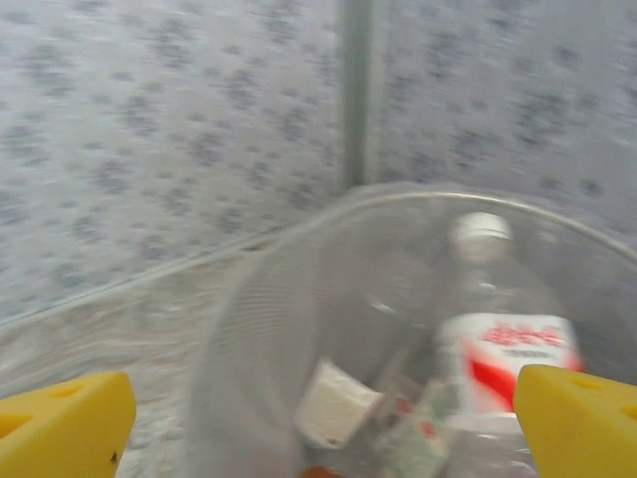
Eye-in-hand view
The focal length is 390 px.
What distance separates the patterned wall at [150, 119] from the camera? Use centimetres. approx. 43.0 centimetres
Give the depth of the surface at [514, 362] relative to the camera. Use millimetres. approx. 176 millimetres
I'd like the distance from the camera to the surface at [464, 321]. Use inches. approx. 7.9 inches
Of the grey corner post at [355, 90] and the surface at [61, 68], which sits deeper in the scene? the grey corner post at [355, 90]
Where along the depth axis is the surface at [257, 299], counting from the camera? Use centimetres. approx. 22.2 centimetres
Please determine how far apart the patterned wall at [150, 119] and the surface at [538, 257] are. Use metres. approx. 0.403 metres
